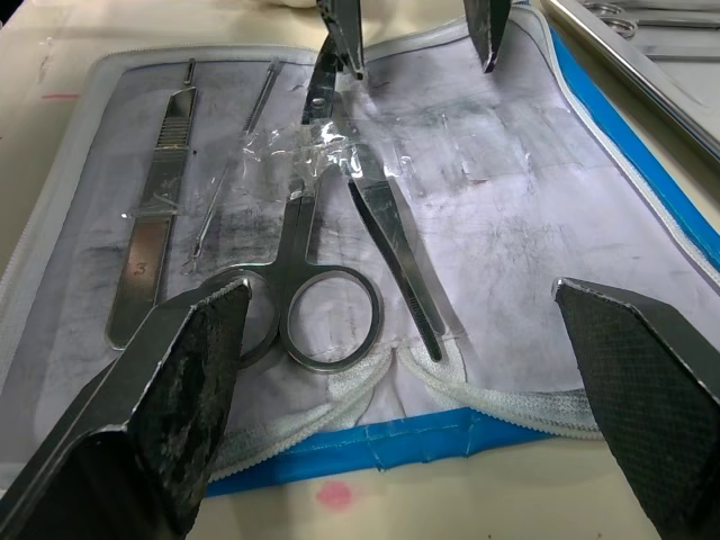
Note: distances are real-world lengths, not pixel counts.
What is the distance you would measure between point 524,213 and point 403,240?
3.4cm

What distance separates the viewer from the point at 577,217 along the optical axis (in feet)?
0.376

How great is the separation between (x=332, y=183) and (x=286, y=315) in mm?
42

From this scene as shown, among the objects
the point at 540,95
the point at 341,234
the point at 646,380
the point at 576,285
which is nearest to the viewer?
the point at 646,380

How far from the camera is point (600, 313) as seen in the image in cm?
8.1

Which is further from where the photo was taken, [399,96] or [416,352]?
[399,96]

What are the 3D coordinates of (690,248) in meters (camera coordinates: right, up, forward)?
(0.082, 0.004, 0.106)

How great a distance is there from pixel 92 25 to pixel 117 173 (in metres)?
0.128

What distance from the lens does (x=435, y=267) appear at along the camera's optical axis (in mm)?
107

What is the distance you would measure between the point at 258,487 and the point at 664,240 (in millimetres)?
111

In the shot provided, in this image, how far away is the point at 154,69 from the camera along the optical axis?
6.04 inches

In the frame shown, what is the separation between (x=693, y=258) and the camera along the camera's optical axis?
104 mm

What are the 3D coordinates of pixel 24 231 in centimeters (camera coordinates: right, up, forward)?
(-8.3, 0.8, 10.8)

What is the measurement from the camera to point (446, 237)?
0.112m

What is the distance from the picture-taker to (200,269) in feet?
0.347

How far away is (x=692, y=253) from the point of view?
4.14 inches

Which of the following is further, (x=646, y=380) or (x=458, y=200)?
(x=458, y=200)

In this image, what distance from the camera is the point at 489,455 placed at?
0.084 meters

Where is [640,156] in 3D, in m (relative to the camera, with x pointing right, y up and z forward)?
(0.082, 0.031, 0.126)

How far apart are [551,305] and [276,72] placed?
11.8 cm

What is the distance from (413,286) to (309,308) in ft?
0.080

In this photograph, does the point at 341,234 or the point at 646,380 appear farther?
the point at 341,234

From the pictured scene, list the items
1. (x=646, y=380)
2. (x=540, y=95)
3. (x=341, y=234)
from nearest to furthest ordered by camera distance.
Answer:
(x=646, y=380)
(x=341, y=234)
(x=540, y=95)
